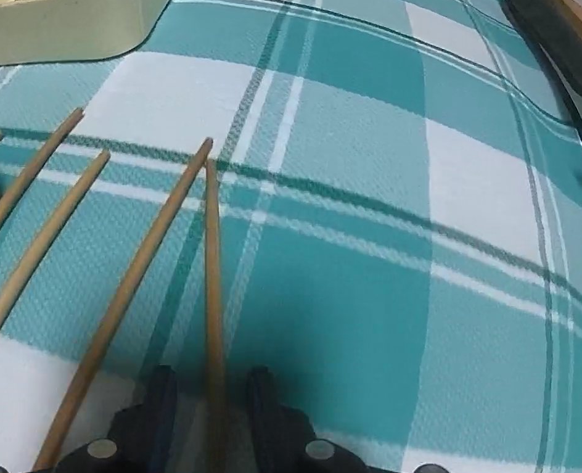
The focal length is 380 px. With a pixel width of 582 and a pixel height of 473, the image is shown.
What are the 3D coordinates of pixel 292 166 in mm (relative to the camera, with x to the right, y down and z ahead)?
(1, -31, 167)

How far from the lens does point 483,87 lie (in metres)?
0.242

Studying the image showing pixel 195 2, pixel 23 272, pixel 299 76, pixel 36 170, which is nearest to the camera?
pixel 23 272

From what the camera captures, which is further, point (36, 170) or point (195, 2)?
point (195, 2)

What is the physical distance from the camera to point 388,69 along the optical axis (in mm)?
221

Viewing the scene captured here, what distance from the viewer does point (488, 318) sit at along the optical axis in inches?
5.97

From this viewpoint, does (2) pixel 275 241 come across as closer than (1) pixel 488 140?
Yes

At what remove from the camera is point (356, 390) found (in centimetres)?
12.6

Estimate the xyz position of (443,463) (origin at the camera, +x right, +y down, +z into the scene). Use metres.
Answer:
(0.064, 0.083, 0.119)

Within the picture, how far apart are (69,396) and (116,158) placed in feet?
0.336

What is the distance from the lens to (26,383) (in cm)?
10.2

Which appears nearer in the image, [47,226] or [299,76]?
[47,226]

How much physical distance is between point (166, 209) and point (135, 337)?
0.051 metres

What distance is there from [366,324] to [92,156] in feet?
0.445

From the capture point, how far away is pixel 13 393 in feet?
0.323

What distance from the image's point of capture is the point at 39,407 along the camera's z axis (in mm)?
99

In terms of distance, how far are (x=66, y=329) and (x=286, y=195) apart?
10.2cm

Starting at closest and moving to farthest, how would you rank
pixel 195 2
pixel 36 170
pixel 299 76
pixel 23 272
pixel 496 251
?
pixel 23 272, pixel 36 170, pixel 496 251, pixel 299 76, pixel 195 2

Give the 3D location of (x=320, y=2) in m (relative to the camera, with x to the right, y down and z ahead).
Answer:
(0.032, -0.180, 0.254)

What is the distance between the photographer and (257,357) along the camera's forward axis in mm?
125

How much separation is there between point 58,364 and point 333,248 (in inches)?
4.44

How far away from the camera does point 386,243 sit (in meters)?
0.157

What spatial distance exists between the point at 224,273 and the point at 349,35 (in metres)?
0.193
